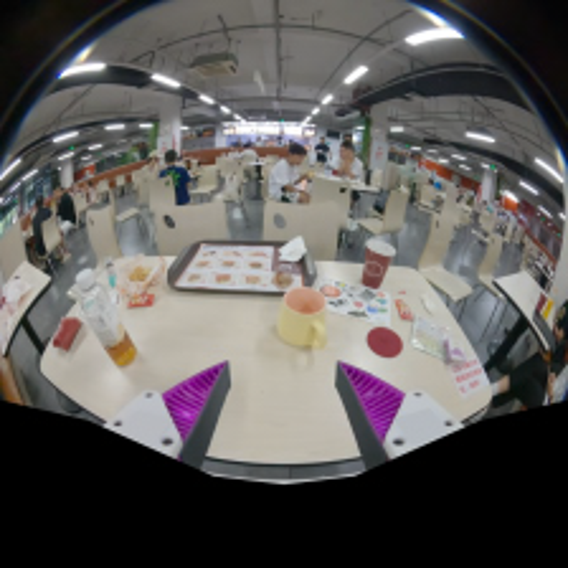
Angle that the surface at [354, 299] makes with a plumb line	89°
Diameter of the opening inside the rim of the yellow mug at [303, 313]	7.9 cm
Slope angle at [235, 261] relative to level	1°
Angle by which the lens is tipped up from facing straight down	55°
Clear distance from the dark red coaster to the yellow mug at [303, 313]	11.3 cm
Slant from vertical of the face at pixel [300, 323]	4°
